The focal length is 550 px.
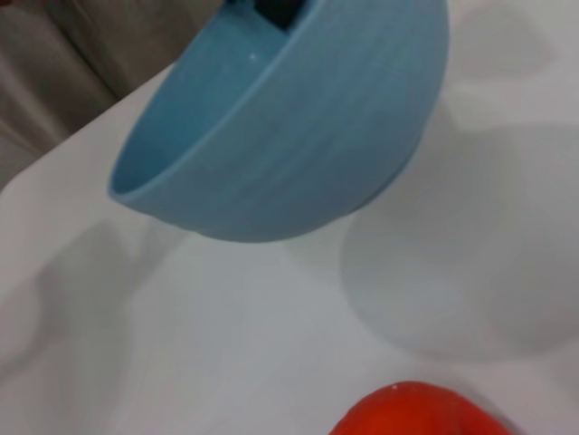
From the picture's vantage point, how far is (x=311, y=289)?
11.66 inches

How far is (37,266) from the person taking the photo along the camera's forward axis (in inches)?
17.78

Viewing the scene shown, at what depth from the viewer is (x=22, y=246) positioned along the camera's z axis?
1.597ft

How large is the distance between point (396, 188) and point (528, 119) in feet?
0.263

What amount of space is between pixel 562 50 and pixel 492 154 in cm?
8.9

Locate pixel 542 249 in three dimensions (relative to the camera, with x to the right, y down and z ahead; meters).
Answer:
(0.110, 0.014, 0.248)

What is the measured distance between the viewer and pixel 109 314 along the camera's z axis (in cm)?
36.6

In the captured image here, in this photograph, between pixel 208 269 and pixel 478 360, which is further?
pixel 208 269

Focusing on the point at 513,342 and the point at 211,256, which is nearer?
the point at 513,342

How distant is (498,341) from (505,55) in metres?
0.201

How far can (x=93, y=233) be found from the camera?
1.458 ft

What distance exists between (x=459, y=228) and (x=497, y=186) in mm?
31

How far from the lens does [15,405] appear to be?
1.158 ft

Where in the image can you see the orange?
(422, 412)

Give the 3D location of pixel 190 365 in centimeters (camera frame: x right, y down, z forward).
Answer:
(-5.8, 8.1, 30.3)

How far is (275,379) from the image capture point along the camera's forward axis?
0.885ft

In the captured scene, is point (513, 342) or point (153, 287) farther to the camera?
point (153, 287)

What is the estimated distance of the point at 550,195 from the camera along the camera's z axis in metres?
0.265
